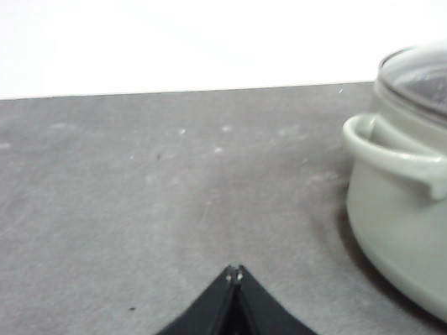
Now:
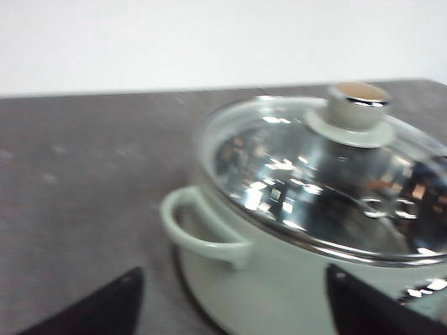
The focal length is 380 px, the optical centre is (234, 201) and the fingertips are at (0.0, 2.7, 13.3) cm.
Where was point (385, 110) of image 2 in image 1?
out of view
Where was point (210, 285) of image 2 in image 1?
[390, 231]
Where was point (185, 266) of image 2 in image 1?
[355, 219]
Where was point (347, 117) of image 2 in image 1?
out of view
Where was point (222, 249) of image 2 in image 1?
[419, 164]
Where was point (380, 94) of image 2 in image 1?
out of view
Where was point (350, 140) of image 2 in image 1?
out of view
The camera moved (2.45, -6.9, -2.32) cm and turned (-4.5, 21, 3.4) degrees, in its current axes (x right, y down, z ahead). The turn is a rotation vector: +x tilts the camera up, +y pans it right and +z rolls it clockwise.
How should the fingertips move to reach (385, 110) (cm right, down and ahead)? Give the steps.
Match in image 1: out of view, so can't triangulate
Estimated depth ≈ 27.4 cm
Right of the camera ≈ 10.7 cm
Down from the camera ≈ -6.5 cm
Offset = (right, down, depth) − fingertips = (10.7, -6.5, 27.4) − (0.0, 2.7, 13.3) = (10.7, -9.2, 14.1) cm
If I closed now, would that point be between the fingertips? no
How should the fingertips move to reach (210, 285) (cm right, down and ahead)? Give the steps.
Match in image 1: (390, 231)
Lens distortion: small
With the camera's turn undone = (390, 231) rotated by (4.5, -21, -3.4) degrees = (243, 195)
Parallax in y = 195 − 285 = -90 px
Pixels from centre = 195 − 201 = -6 px
Depth = (focal length × move down − pixels from centre × move ahead) / parallax = (380 × (-6.9) − (-6) × (-2.32)) / (-90) = (-2622 − 13.92) / (-90) = -2635.92 / (-90) = 29.3 cm
Right of the camera = (x − centre x) × depth / focal length = (210 − 234) × 29.3 / 380 = -1.9 cm
Down from the camera = (y − centre y) × depth / focal length = (285 − 201) × 29.3 / 380 = 6.5 cm
Offset = (right, down, depth) − fingertips = (-1.9, 6.5, 29.3) − (0.0, 2.7, 13.3) = (-1.9, 3.8, 16.0) cm
If I closed now, would that point be between the fingertips? no
